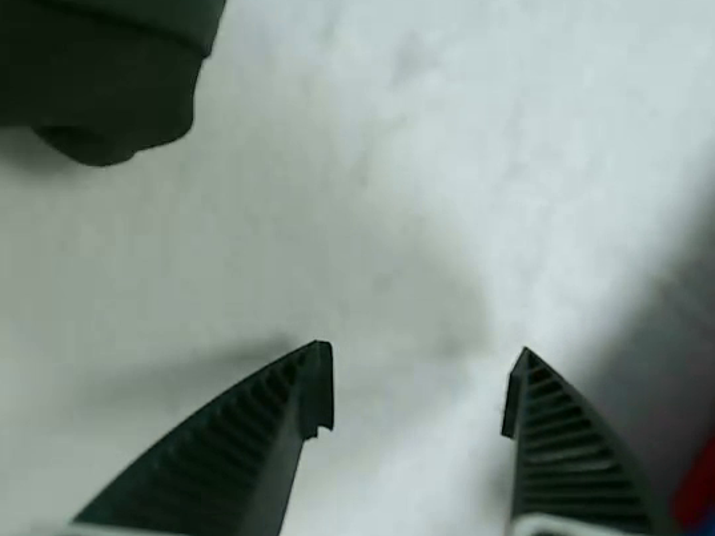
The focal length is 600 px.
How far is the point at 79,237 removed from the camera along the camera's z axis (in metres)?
0.117

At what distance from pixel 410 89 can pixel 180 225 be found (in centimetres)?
5.5

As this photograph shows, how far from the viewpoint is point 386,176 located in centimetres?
12.7

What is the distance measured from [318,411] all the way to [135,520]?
0.045m

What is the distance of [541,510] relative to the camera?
3.28 inches

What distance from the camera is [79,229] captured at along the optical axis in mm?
117

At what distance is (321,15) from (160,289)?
64 mm

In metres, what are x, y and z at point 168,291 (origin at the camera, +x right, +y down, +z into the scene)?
(-0.038, 0.005, 0.121)

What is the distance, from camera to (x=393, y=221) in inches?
5.03

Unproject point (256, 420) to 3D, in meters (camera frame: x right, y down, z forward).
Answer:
(-0.018, 0.027, 0.104)

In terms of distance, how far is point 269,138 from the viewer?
0.401 ft

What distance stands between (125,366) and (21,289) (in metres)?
0.024

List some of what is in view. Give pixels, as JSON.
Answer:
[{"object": "black shirt", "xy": [72, 52]}]

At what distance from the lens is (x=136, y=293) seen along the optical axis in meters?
0.120

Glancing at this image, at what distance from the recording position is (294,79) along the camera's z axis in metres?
0.122
